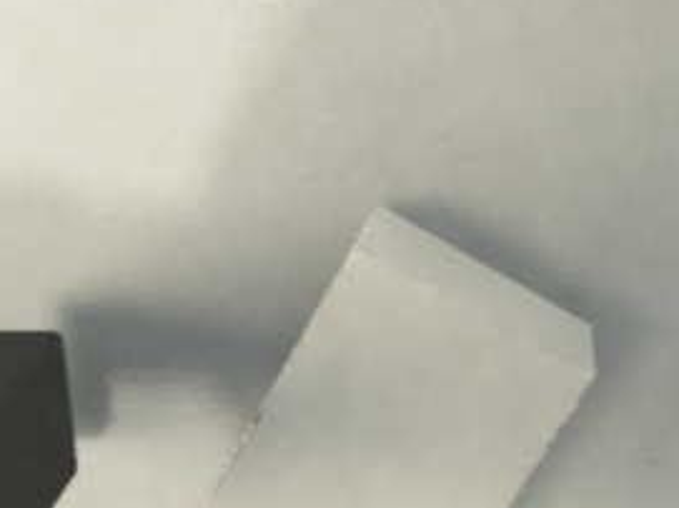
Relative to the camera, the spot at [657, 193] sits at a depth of 5.6 inches.
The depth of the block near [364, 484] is 5.6 inches.
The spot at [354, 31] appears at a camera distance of 5.6 inches.
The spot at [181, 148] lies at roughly 6.0 inches from the camera.
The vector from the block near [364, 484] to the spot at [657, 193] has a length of 2.0 inches.
